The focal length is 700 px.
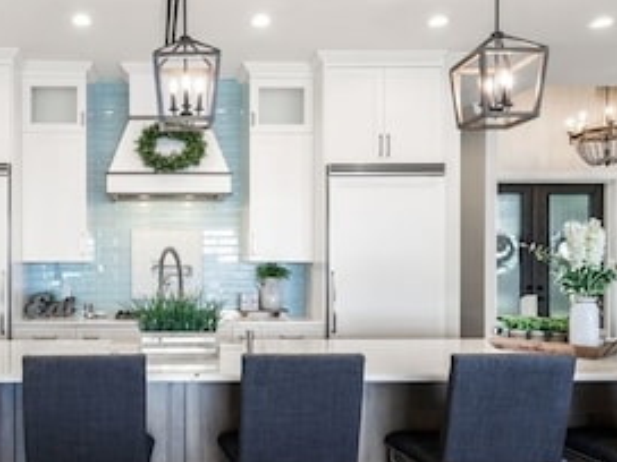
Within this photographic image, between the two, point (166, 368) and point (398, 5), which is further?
point (398, 5)

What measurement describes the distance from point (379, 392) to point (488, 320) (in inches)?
102

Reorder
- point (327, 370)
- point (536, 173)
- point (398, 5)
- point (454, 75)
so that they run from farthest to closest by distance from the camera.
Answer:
point (536, 173)
point (398, 5)
point (454, 75)
point (327, 370)

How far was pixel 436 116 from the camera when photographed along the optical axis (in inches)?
209

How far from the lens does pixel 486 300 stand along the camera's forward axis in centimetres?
547

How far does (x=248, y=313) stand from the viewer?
5.35 meters

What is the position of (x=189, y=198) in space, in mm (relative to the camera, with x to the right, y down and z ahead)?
(-933, -251, 5365)

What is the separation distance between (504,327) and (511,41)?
1485mm

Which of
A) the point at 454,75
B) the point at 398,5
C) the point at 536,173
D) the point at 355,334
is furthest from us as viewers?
the point at 536,173

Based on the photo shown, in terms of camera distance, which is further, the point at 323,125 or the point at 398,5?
the point at 323,125

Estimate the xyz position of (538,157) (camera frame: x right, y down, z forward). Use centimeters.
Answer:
(236, -76, 820)

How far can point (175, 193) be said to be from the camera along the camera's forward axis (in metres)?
5.05

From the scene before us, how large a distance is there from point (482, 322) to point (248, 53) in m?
2.66

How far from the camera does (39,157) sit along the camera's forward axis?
4.94m

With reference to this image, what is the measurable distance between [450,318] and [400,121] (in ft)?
4.71

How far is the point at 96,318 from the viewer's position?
499cm

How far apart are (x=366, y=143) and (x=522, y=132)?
11.8 feet

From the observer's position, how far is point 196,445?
9.33 feet

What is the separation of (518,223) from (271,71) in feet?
13.4

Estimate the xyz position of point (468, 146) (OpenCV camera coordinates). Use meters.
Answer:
(1.23, -0.67, 6.11)

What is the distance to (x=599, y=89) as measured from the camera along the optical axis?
27.0 ft

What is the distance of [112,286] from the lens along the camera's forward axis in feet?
17.8

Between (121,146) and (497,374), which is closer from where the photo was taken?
(497,374)
